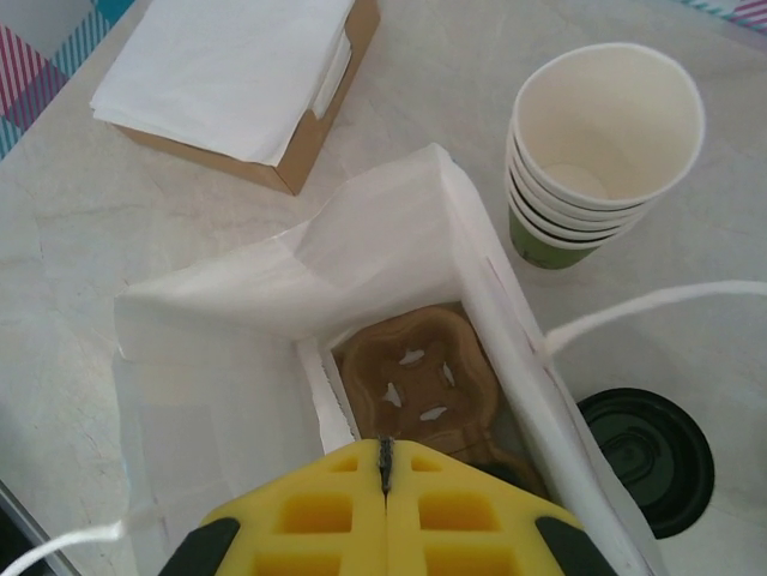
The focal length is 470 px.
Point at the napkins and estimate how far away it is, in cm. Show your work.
Position in the image: (228, 60)
Edges: (101, 83), (338, 83)
Apparent span = 338 − 101 = 237 px
Real span ≈ 22.3 cm
Depth = focal length × real span / apparent span = 470 × 22.3 / 237 = 44.2 cm
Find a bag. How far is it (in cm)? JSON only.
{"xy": [216, 360], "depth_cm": 19.9}
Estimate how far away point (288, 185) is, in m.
0.421
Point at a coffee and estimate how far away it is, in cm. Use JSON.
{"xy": [633, 450], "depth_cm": 30.6}
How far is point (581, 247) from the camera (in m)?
0.293
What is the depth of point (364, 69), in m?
0.464
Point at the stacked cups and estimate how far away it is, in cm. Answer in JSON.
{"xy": [599, 155], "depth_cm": 27.1}
